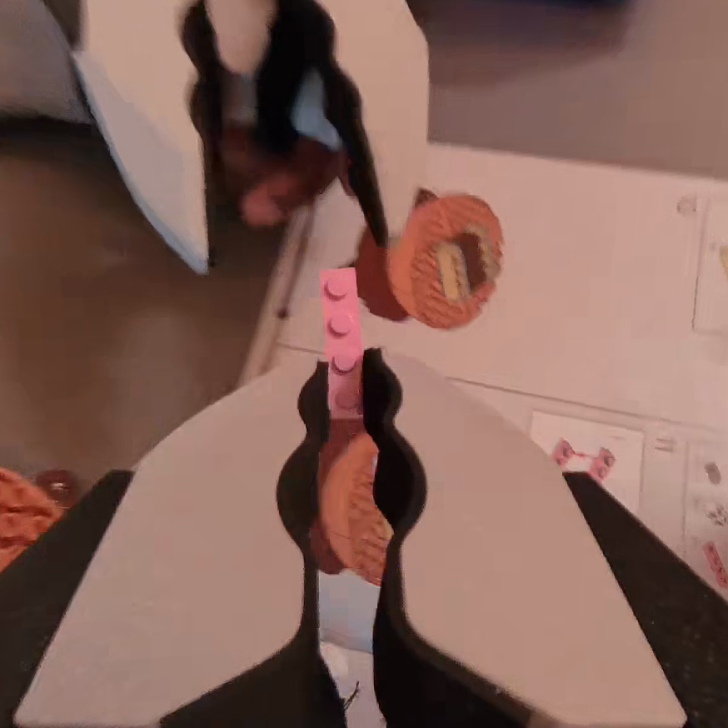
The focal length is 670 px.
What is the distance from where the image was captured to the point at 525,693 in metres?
0.064

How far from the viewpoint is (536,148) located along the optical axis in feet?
0.898

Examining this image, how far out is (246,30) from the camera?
20.3 cm

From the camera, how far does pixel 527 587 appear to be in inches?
2.96

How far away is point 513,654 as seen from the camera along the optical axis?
0.221ft

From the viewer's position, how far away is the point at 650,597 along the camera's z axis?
74 millimetres

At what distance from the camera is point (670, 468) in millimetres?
220
